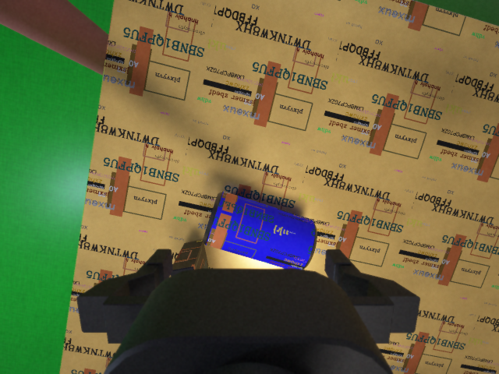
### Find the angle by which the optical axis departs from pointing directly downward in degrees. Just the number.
10

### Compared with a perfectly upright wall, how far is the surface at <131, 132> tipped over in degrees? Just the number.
90

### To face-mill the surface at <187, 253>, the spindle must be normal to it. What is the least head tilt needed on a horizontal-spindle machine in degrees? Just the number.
0

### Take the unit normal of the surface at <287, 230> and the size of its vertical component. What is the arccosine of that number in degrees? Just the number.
35

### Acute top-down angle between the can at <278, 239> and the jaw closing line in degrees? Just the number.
18

